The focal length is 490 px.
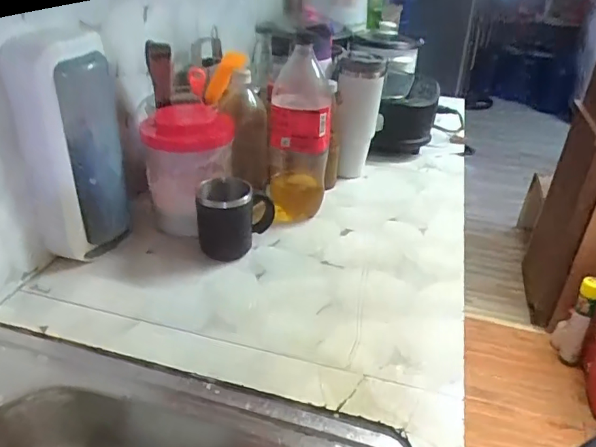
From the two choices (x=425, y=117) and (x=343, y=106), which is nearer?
(x=343, y=106)

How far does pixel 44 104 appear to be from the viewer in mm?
619

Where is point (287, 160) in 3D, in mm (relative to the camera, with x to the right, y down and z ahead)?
(-18, -111, 880)

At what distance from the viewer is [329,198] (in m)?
0.923

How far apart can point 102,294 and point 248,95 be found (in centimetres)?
41.7

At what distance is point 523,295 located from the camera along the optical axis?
203.2 centimetres

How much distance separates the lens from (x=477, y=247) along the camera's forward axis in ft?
7.570

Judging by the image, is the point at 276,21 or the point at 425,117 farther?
the point at 276,21

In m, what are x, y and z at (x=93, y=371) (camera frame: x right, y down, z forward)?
(-0.239, 0.173, 0.572)

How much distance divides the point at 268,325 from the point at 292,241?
18.6 cm

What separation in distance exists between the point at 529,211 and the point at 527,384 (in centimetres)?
105.5

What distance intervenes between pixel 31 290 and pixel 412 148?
0.822m

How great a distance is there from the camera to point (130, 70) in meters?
0.885

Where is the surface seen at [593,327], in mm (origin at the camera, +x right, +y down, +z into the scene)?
(943, 334, 1580)

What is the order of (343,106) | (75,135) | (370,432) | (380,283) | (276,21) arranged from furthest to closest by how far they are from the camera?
1. (276,21)
2. (343,106)
3. (380,283)
4. (75,135)
5. (370,432)

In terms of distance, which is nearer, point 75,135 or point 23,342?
point 23,342

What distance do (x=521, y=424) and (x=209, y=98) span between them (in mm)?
1297

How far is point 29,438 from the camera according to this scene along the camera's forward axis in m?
0.542

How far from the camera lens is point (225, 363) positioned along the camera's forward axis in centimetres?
58.4

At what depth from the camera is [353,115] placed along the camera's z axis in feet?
3.336

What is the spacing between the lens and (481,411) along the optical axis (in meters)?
1.548

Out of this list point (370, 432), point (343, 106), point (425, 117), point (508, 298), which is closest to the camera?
point (370, 432)

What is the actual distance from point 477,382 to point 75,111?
1.466m
